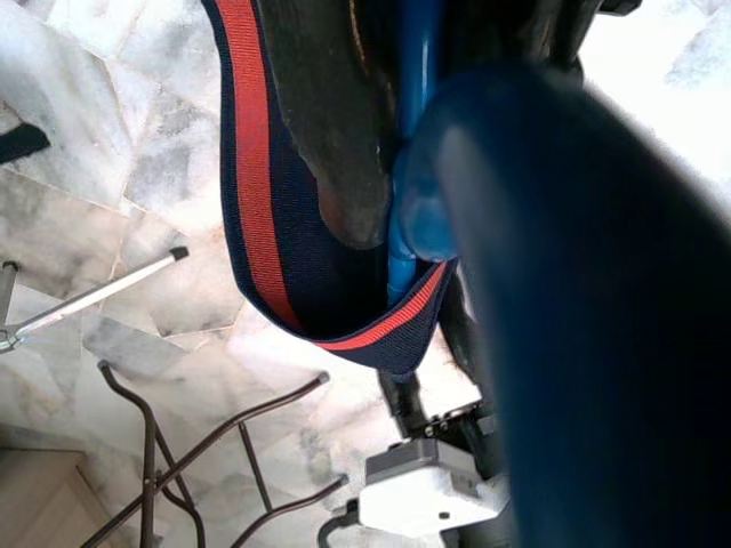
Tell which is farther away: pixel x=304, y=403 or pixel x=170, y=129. pixel x=304, y=403
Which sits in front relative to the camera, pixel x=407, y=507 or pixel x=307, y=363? pixel x=407, y=507
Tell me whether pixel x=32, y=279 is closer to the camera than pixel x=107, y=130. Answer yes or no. no
